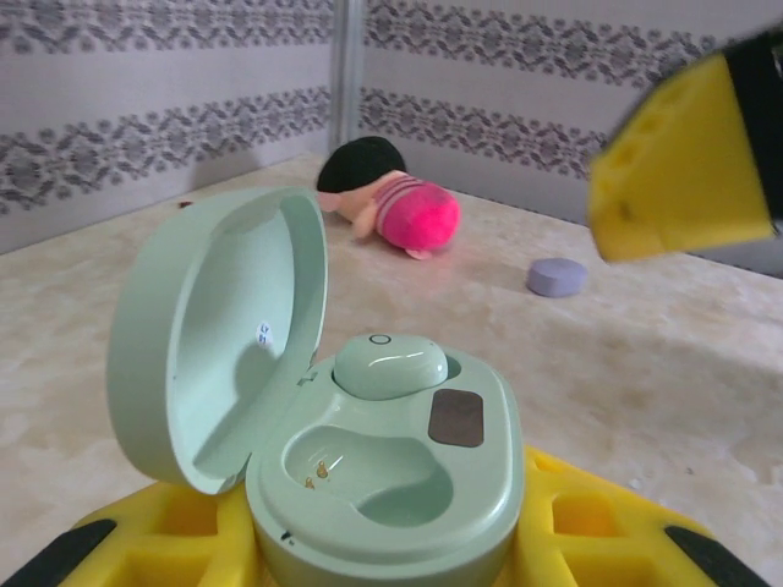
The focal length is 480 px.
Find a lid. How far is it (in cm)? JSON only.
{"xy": [215, 329], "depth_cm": 7.7}
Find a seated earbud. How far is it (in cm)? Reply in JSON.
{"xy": [379, 366], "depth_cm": 8.5}
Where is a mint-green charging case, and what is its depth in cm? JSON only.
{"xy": [222, 402], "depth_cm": 7.7}
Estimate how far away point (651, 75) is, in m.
0.616
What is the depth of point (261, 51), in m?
0.657
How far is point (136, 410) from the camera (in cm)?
5.2
